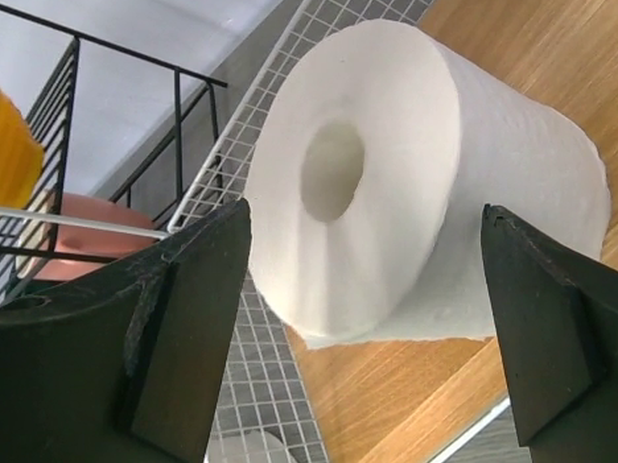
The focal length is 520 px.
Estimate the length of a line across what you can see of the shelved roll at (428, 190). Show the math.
Actual size ≈ 9.9 cm
Edge pixels: (336, 346), (495, 78)
Size in the image = sqrt((495 - 336)^2 + (346 - 78)^2) = 312 px
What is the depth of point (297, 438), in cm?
31.2
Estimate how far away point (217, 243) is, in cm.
12.1
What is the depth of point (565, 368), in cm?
8.5
